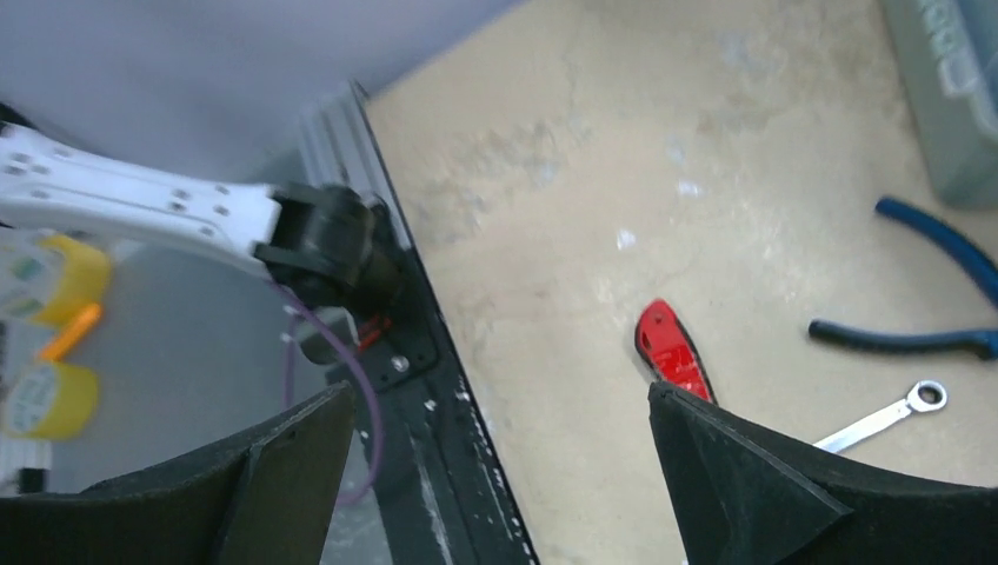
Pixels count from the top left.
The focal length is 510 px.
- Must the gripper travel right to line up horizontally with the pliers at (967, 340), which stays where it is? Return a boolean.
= true
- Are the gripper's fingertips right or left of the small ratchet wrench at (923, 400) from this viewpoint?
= left
